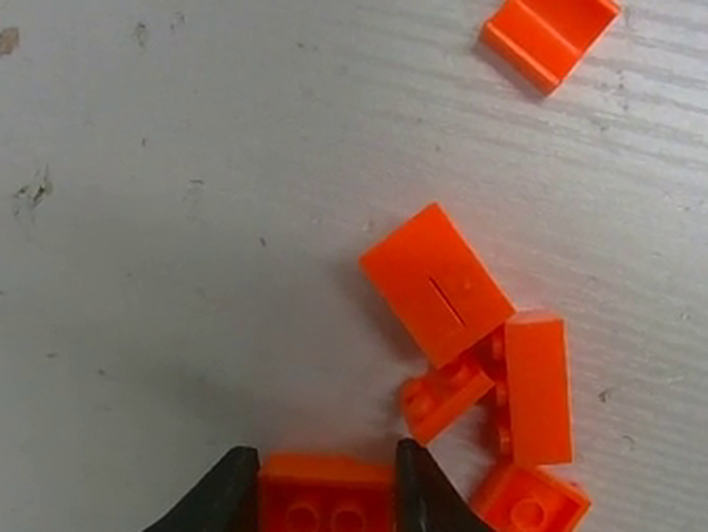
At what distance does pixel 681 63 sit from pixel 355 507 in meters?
0.09

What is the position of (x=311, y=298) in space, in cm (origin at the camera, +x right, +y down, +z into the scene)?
(-0.8, 0.6, 15.0)

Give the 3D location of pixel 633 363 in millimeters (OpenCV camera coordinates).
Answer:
(50, 17, 147)

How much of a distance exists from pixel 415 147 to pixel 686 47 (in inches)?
1.90

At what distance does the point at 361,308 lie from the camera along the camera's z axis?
150mm

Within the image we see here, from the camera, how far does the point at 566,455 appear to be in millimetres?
133

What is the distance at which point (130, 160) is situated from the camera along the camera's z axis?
5.95 inches

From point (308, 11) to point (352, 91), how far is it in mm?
15

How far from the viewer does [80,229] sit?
6.00 inches

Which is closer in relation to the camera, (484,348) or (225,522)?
(225,522)

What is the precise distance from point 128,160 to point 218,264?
2.5 cm

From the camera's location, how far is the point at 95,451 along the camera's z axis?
0.15m

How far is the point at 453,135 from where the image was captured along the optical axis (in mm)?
147

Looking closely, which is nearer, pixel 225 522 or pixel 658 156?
pixel 225 522

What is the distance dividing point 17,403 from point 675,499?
0.12 meters

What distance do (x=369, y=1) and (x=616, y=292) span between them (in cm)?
6.6

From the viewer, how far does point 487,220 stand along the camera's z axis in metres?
0.15

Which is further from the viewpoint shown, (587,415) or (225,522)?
(587,415)

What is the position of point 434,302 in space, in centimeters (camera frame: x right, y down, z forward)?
(1.3, 0.6, 13.3)

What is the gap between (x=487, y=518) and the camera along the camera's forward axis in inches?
5.65

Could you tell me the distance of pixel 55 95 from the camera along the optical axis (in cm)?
15.1
